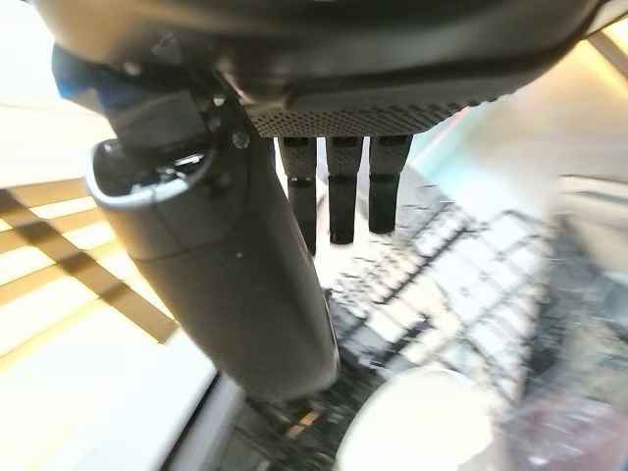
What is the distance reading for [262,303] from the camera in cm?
7.3

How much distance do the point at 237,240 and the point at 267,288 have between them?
0.016 m

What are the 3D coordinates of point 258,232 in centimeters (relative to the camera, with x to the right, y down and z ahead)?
(-1.1, -0.3, 6.3)

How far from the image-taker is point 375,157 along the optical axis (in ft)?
0.427

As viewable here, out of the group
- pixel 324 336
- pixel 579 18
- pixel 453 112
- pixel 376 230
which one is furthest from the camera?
pixel 376 230

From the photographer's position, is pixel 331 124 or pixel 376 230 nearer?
pixel 331 124

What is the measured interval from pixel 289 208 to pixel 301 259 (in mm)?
15

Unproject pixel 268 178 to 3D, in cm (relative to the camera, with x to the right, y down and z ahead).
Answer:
(-0.9, -1.4, 6.2)

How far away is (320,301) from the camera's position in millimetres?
94

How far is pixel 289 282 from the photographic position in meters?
0.076

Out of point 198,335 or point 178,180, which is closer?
point 178,180

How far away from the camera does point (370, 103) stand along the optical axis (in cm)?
6.1

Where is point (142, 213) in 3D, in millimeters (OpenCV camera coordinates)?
(-31, -6, 55)

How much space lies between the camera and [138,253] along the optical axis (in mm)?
63

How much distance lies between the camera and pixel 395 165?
0.132 meters

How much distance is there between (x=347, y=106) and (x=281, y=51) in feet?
0.061

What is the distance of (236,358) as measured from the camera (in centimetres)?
8.3

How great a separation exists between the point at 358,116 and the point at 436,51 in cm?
2.1

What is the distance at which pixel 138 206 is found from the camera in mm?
54

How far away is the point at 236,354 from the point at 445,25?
84 mm

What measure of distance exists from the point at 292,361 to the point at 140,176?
2.50 inches

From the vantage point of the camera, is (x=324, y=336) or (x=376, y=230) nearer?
(x=324, y=336)

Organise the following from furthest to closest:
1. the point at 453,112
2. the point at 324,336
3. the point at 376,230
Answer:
the point at 376,230
the point at 324,336
the point at 453,112
